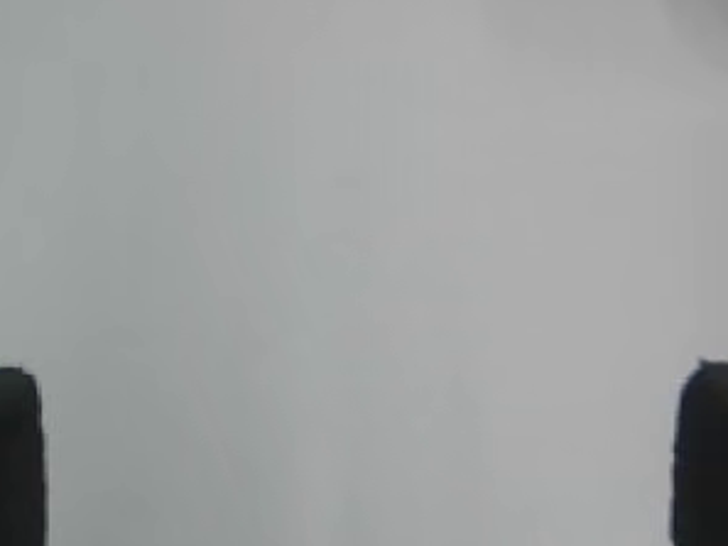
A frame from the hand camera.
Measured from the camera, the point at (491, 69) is 0.471m away.
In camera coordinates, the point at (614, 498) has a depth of 0.374m.
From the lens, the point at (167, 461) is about 0.389m away.
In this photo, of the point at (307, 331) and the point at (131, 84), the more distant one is the point at (131, 84).
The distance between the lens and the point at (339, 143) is 0.455m.
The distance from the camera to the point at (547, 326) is 0.407m.
